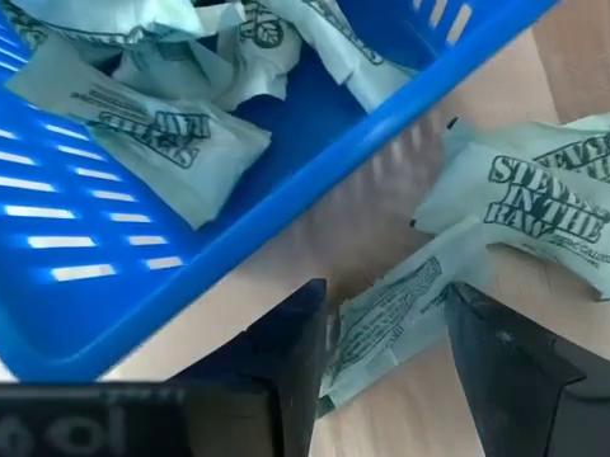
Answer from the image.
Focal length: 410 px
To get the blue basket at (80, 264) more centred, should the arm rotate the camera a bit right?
No
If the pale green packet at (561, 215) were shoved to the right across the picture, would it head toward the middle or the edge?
The edge
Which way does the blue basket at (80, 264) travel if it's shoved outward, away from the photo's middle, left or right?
Left
